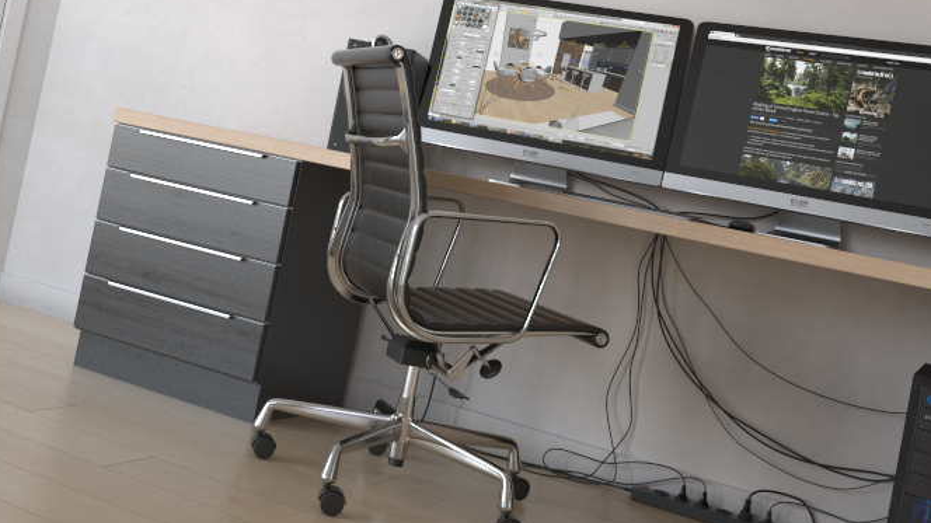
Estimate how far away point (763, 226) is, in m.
2.91
